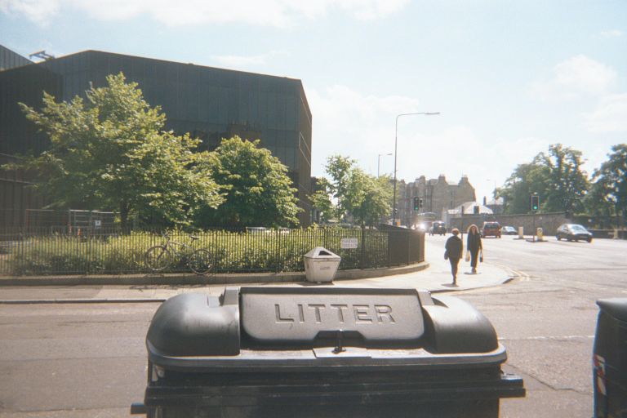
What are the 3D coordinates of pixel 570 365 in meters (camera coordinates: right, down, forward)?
(3.30, 2.01, 5.98)

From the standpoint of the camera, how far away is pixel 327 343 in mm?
2436

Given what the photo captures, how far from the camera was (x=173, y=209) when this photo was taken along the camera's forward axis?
64.8 ft

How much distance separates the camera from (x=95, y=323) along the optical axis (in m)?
8.43

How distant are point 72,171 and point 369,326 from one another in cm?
1949

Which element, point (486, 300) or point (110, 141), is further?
point (110, 141)

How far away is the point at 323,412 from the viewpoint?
2188mm

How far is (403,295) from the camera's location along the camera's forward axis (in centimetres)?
276

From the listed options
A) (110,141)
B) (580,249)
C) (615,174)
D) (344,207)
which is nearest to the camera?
(110,141)

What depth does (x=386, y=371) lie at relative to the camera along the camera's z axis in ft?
7.44

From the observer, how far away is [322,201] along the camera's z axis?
50.2m

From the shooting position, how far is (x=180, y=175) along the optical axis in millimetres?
19875

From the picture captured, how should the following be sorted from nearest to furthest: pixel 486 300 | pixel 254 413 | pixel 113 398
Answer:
pixel 254 413 < pixel 113 398 < pixel 486 300

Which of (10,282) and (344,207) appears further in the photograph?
(344,207)

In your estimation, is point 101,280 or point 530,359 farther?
point 101,280

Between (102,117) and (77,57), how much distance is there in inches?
1080

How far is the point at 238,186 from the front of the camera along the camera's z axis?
1177 inches

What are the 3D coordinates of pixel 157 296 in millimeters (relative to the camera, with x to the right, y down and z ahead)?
(-3946, 2227, 11789)

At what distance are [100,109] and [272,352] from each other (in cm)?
2200

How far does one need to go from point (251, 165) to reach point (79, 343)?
24007mm

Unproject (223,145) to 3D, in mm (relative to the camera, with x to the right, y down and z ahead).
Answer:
(-6185, -4338, 31859)

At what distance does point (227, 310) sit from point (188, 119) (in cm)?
4541

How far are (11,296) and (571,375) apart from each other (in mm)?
12207
